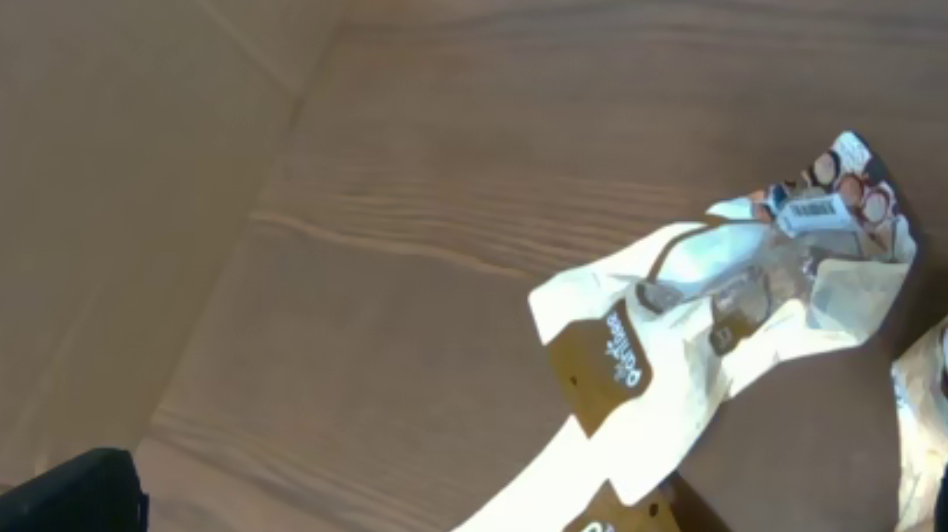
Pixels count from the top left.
[request] To grab the beige snack packet @ 757,285, do I steer left or right? Answer in a sentence.
[reply] The answer is right.
[request] How much does the wrist need to advance for the fingertips to be even with the beige snack packet @ 757,285 (cm)? Tell me briefly.
[reply] Approximately 28.7 cm.
